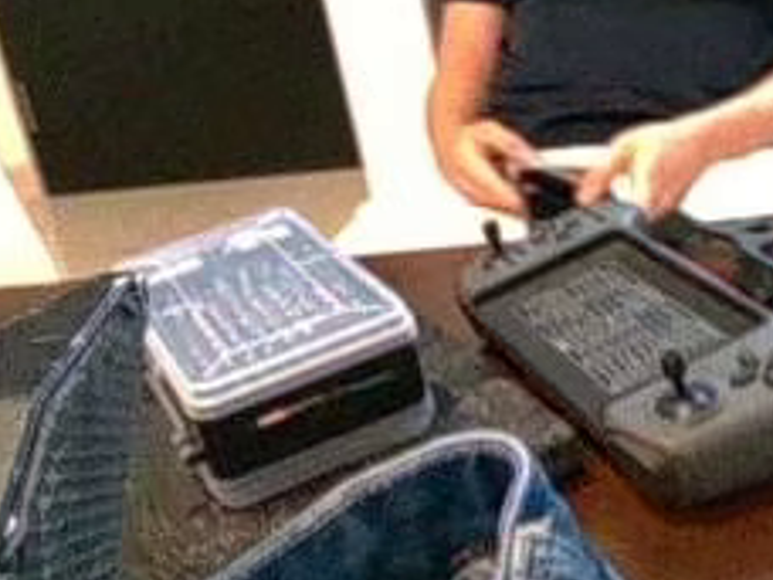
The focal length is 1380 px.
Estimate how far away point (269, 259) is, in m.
0.573
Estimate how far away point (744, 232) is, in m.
0.597
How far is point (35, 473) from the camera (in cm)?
8.1
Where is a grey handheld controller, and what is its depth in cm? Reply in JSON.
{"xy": [666, 344], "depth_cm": 49.3}
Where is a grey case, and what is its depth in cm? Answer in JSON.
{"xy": [286, 337], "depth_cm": 49.8}
